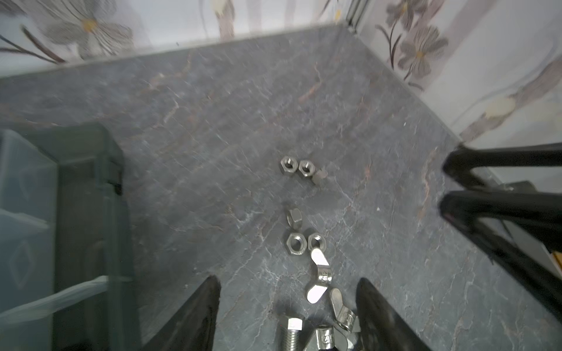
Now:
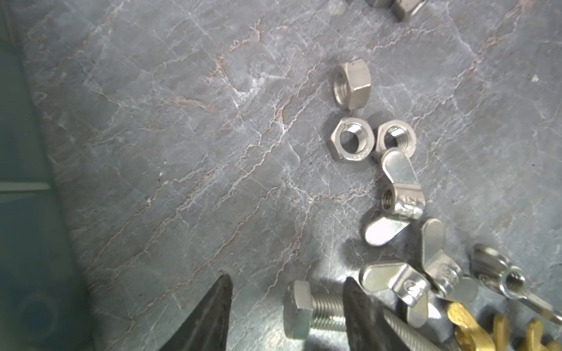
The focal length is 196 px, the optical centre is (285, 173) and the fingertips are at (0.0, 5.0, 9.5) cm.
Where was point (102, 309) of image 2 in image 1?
out of view
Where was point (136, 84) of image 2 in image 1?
[186, 218]
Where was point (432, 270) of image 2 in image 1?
[340, 318]
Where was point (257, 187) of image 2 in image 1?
[248, 273]
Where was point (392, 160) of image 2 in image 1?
[315, 253]
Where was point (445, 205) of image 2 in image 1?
[347, 276]
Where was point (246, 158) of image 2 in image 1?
[243, 256]
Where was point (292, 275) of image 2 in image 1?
[268, 327]
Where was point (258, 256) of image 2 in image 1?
[248, 316]
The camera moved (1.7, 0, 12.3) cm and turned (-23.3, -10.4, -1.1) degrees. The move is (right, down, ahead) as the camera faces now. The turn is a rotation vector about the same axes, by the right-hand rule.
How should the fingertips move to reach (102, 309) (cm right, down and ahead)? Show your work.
In image 1: out of view, so can't triangulate
Depth by eye ≈ 10.5 cm
Right of the camera ≈ -9.8 cm
Down from the camera ≈ 6.8 cm
From the fingertips = (right, down, depth) - fingertips = (-9.8, 6.8, 10.5) - (0.0, 5.0, 9.5) = (-9.8, 1.8, 1.0) cm
Between the fingers? no
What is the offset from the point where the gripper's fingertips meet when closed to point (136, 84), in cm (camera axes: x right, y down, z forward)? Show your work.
In image 1: (186, 218)
Lens distortion: small
Without the rotation = (186, 218) rotated by (23.3, 10.4, 1.1) degrees = (228, 135)
Shift in x = 228 - 136 = 92 px
Pixels from centre = 228 - 285 = -57 px
Depth = (focal length × move right - pixels from centre × move ahead) / shift = (196 × 1.7 - (-57) × 12.3) / 92 = (333.2 - (-701.1)) / 92 = 1034.3 / 92 = 11.2 cm
Right of the camera ≈ -8.5 cm
Down from the camera ≈ -4.8 cm
From the fingertips = (right, down, depth) - fingertips = (-8.5, -4.8, 11.2) - (0.0, 5.0, 9.5) = (-8.5, -9.8, 1.7) cm
Between the fingers? no
